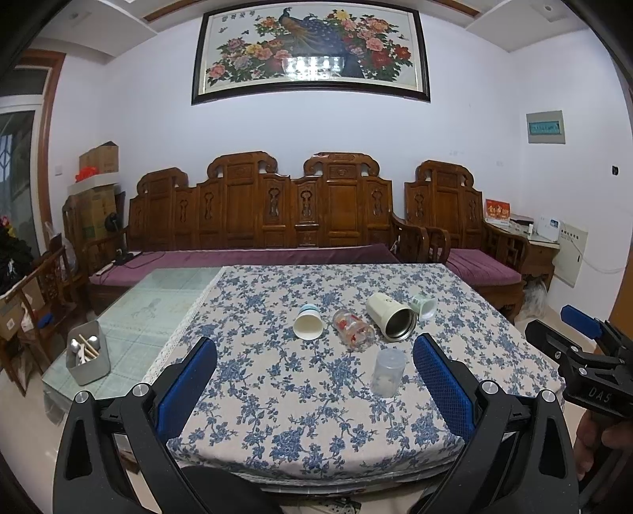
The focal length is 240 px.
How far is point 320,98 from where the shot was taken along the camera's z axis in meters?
1.418

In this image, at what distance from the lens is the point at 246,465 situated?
10.77 inches

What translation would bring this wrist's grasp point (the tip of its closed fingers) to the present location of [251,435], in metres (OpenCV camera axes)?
(-0.106, 0.239, 0.190)

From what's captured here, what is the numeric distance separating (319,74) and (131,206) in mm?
1833

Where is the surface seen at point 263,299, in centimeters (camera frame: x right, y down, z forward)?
(-16.8, 9.8, 75.5)

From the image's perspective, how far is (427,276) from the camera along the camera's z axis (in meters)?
0.908

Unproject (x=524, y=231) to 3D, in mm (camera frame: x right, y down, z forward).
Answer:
(1613, -286, 1358)

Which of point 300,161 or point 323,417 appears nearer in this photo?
point 323,417

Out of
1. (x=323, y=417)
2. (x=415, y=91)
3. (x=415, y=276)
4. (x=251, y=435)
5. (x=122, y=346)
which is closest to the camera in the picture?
(x=251, y=435)

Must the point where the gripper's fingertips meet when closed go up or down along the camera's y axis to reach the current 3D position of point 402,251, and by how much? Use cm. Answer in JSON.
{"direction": "up", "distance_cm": 13.5}

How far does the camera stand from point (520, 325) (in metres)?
1.206

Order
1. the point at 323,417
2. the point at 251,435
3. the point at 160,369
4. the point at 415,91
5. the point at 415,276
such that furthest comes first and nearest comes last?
the point at 415,91
the point at 415,276
the point at 160,369
the point at 323,417
the point at 251,435

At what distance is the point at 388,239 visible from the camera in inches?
64.91

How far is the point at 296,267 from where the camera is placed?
0.997m

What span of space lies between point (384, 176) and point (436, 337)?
4.481ft

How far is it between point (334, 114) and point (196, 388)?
179.5 centimetres

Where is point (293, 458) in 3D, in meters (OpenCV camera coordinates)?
(-0.034, 0.287, 0.286)

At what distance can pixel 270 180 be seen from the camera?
1593mm

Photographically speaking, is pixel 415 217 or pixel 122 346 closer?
pixel 122 346

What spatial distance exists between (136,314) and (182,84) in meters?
1.843

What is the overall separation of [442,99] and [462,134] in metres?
0.324

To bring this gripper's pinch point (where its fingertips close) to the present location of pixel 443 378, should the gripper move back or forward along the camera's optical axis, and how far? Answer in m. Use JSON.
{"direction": "back", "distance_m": 0.050}

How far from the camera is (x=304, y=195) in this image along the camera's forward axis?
5.292 ft

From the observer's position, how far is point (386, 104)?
142.2 centimetres

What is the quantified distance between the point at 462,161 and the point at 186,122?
7.188 ft

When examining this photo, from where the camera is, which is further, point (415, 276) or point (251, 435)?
point (415, 276)

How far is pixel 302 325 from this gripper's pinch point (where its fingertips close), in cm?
44.9
